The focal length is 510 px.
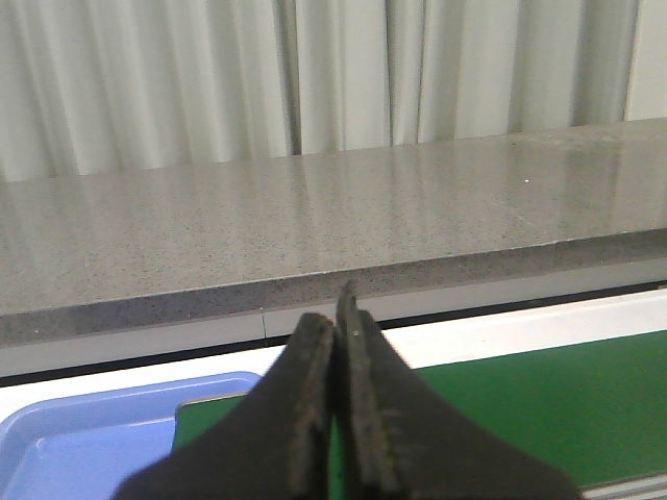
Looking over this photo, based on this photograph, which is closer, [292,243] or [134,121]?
[292,243]

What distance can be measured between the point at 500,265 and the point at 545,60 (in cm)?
77.9

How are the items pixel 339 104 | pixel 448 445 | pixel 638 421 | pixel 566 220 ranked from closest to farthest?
pixel 448 445 < pixel 638 421 < pixel 566 220 < pixel 339 104

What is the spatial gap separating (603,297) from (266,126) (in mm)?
760

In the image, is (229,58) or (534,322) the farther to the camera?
(229,58)

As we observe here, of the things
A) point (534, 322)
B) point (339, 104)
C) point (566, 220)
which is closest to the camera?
point (534, 322)

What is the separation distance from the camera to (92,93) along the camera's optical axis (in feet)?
3.502

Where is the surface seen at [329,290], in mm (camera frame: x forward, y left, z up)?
(625, 6, -77)

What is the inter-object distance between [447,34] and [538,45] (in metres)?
0.235

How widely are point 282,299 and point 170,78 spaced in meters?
0.677

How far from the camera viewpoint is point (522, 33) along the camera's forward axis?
3.783ft

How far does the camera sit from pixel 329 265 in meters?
0.630

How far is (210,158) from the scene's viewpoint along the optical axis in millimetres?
1160

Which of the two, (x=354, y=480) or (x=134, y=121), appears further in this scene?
(x=134, y=121)

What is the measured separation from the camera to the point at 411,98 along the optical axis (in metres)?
1.165

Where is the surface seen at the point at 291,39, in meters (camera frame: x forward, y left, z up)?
(1.094, 0.092, 0.401)

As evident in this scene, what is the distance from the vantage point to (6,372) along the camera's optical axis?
0.604 metres

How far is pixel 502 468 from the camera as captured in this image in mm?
62

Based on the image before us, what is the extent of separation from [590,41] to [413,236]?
0.831 meters

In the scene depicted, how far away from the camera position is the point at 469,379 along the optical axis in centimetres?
45.4

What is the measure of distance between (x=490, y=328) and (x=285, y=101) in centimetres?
70.4

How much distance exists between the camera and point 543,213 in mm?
724

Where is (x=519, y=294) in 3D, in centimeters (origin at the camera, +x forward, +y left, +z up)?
(67.1, -24.2, -8.8)
